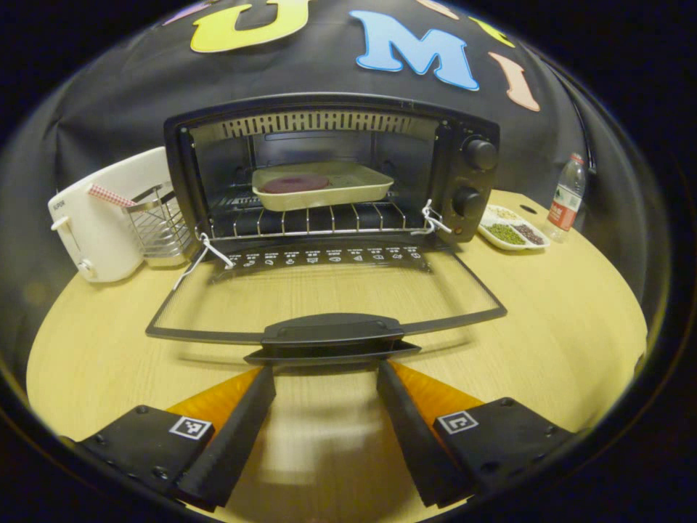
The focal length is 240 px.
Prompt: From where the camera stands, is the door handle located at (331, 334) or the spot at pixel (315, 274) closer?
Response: the door handle located at (331, 334)

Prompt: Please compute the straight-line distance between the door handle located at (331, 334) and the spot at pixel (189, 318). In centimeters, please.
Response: ~15.8 cm

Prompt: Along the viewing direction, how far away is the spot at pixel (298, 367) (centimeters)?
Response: ~16.1 cm

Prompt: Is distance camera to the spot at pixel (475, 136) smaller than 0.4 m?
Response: yes

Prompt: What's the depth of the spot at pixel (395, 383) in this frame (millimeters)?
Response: ~112 mm

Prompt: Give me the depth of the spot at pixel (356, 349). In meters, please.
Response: ~0.139 m

